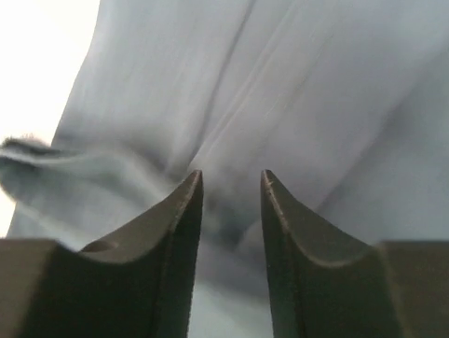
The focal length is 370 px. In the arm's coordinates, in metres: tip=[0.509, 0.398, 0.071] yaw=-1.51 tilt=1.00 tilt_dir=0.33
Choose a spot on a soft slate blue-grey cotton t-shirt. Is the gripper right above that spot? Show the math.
Soft slate blue-grey cotton t-shirt: pixel (338, 47)
Spot straight below the gripper: (263, 174)
Error right in the picture ≈ 0.039 m
Error up in the picture ≈ 0.062 m
Picture right, in the arm's axes = (cos(yaw), sin(yaw)) = (cos(-1.51), sin(-1.51)) = (0.061, -0.998)
Picture up, in the arm's axes = (-sin(yaw), cos(yaw)) = (0.998, 0.061)
Move = error right × picture right + error up × picture up = 0.039 × (0.061, -0.998) + 0.062 × (0.998, 0.061) = (0.064, -0.035) m
New position = tip + move = (0.509, 0.398) + (0.064, -0.035) = (0.573, 0.363) m
Length of the move = √(0.064² + (-0.035)²) = 0.073 m
Lined up (within 0.02 m)? 0.073 ≥ 0.02, so no
